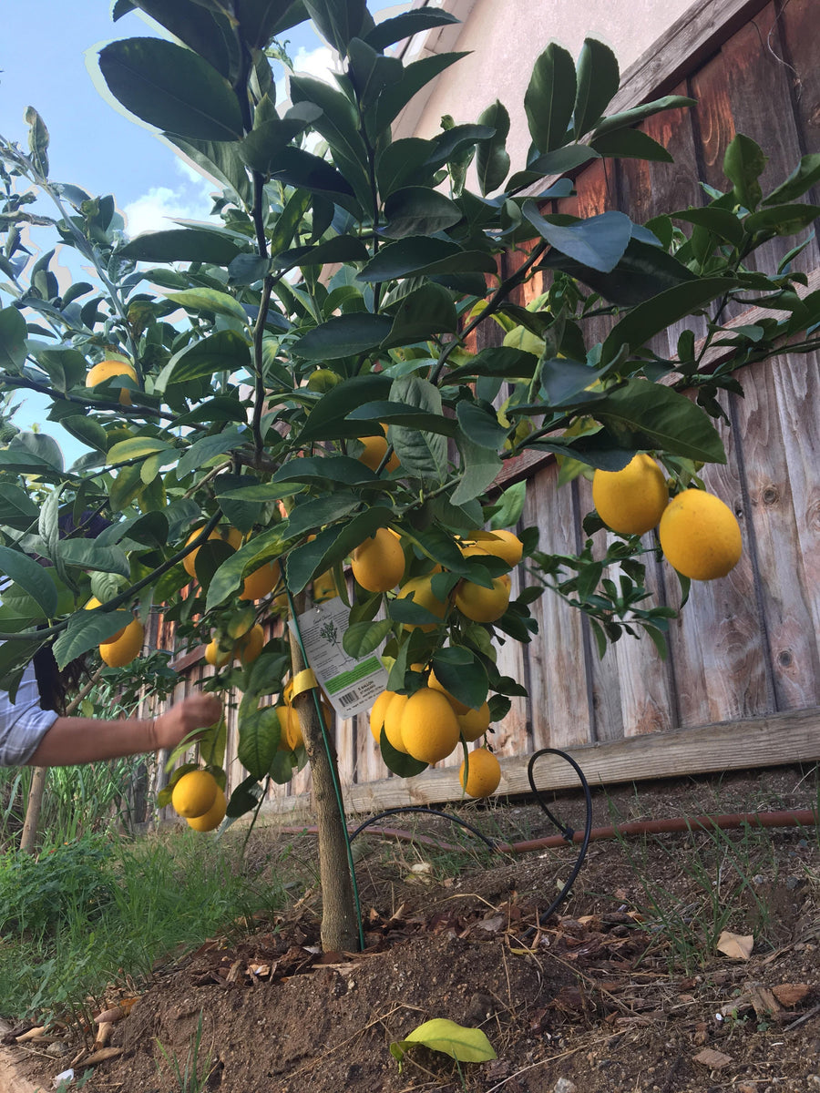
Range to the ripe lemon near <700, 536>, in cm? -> 78 cm
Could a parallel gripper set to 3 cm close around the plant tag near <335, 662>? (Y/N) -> N
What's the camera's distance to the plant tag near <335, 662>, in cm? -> 111 cm
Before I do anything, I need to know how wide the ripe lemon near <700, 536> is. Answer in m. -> 0.07 m
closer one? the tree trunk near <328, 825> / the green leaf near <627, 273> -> The green leaf
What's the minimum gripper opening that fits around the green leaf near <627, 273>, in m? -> 0.04 m
